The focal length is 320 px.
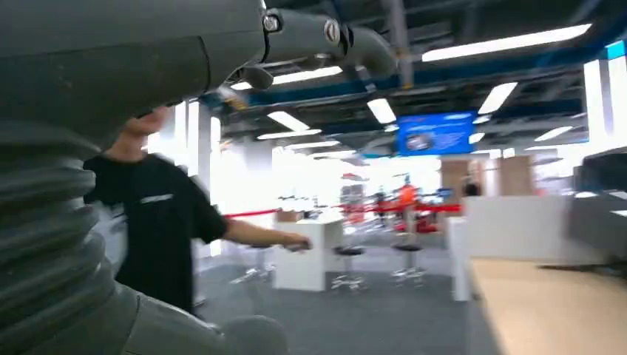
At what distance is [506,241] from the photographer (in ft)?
3.67

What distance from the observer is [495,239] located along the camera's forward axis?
1134 mm

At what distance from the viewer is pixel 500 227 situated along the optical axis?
1.13 meters

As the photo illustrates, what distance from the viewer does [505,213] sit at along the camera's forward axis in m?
1.14

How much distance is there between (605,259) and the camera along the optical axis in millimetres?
987

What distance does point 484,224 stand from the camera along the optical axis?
1.16 metres
